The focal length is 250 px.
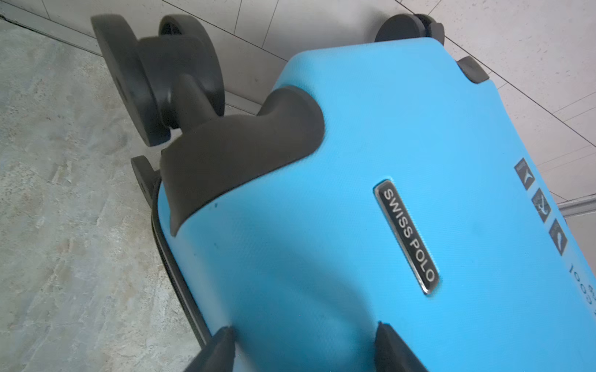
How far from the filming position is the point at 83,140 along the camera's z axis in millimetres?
265

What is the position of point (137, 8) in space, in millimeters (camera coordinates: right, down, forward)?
(-183, -189, 294)

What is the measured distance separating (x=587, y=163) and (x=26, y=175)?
0.88m

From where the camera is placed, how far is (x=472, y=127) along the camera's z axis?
18.9 centimetres

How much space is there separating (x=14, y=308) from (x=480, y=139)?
0.40 metres

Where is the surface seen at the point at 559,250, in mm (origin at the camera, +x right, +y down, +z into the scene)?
(214, 49, 193)

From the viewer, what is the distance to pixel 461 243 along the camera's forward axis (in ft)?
0.46

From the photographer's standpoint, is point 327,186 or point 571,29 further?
point 571,29

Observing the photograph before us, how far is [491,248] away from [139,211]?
1.027ft

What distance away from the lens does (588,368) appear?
0.16m

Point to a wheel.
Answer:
(126, 78)

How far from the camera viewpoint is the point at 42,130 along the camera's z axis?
25.4 centimetres

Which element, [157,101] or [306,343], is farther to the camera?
[157,101]

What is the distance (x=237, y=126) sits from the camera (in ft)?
0.34

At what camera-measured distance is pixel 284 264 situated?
9.5cm

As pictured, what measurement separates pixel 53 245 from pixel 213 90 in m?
0.23

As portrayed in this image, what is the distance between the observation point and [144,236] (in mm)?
258
